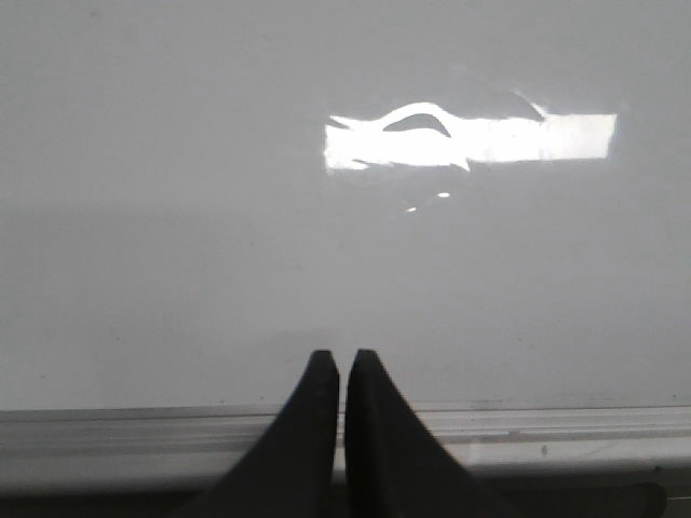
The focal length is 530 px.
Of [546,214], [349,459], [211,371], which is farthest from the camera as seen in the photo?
[546,214]

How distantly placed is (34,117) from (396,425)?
147 millimetres

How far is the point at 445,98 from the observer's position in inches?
7.14

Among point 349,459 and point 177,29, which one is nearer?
point 349,459

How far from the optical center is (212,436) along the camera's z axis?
0.151 metres

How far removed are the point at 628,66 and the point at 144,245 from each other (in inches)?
6.90

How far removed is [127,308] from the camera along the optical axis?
157 millimetres

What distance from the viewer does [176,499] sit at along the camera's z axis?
0.468 feet

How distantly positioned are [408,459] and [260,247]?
101 mm

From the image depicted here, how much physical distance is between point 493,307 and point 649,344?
0.051 m

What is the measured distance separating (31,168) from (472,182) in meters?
0.137

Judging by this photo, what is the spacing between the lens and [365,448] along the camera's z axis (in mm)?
80

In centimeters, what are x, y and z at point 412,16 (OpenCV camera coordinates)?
(2.3, -7.6, 18.5)

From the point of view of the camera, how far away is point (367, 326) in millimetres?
163

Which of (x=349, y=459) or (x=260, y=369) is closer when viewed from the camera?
(x=349, y=459)

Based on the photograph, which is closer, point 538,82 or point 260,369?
point 260,369

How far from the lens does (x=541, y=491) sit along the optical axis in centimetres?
15.4

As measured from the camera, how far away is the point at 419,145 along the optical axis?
0.587 feet

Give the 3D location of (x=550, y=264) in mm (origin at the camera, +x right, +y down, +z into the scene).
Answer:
(66, 9, 173)

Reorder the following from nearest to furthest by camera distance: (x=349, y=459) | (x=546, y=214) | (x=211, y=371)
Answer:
(x=349, y=459) < (x=211, y=371) < (x=546, y=214)

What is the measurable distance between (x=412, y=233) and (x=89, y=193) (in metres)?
0.100

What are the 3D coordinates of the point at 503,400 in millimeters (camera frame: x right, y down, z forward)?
(48, 50, 164)

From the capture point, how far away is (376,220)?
0.171 m
